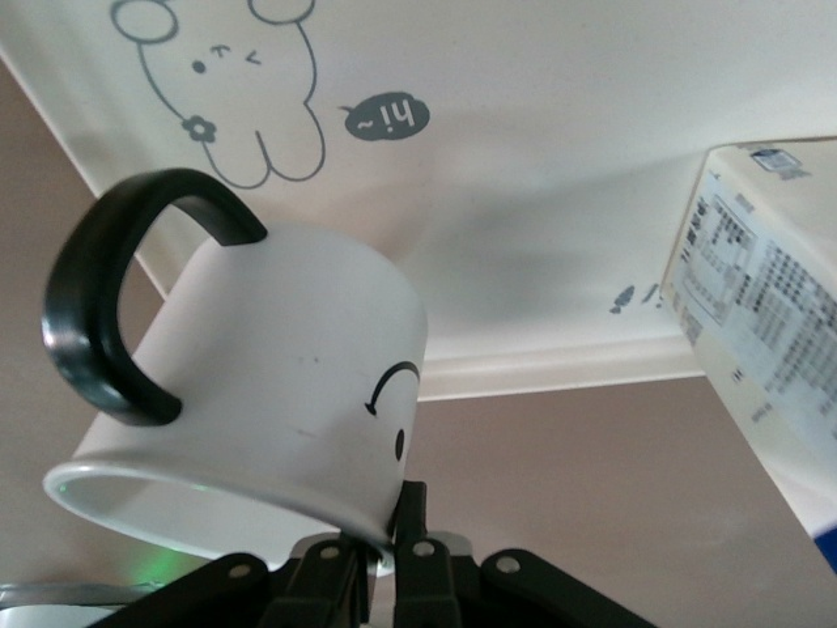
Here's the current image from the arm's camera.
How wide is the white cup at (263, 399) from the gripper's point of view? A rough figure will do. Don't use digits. four inches
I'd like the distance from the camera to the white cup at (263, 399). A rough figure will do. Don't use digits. four inches
